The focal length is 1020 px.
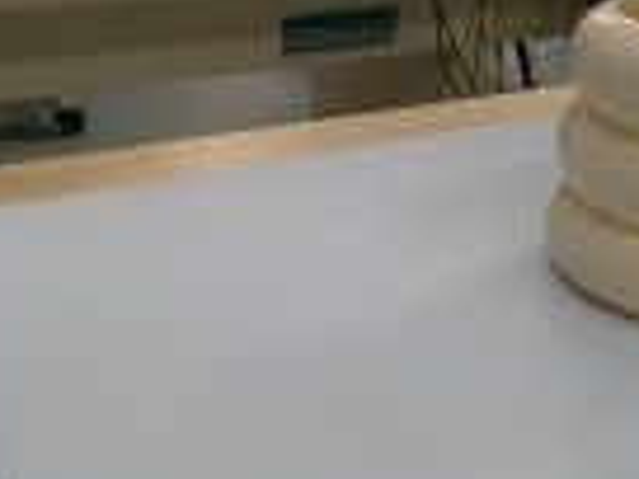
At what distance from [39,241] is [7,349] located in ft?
0.265

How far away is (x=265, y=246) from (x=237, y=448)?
0.435 feet

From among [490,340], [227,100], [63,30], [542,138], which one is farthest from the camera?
[227,100]

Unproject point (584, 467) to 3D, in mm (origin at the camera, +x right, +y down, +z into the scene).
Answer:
(74, 64, 280)

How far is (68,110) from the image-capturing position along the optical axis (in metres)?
2.235

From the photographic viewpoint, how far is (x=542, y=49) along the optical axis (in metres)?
1.842

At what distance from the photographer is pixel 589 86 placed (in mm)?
341

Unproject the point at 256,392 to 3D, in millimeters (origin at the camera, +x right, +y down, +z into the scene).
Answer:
(-19, 47, 311)

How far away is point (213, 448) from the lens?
0.284 meters

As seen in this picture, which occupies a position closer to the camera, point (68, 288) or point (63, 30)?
point (68, 288)

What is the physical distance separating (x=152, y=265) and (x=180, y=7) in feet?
4.008

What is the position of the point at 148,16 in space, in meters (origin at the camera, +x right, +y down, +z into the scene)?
(-0.251, -0.328, 1.528)

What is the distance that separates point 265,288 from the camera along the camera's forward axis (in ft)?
1.220

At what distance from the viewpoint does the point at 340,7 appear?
165.6 cm

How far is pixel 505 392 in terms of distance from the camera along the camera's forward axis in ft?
1.028

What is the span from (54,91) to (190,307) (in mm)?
1231

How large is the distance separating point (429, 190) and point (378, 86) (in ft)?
4.379

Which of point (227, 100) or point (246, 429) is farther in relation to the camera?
point (227, 100)

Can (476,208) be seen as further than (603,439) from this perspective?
Yes

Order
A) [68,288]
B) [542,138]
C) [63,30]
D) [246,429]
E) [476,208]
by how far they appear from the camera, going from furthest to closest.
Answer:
[63,30], [542,138], [476,208], [68,288], [246,429]

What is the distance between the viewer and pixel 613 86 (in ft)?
1.085

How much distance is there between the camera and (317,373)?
32.1 centimetres

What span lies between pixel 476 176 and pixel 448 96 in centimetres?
136.7
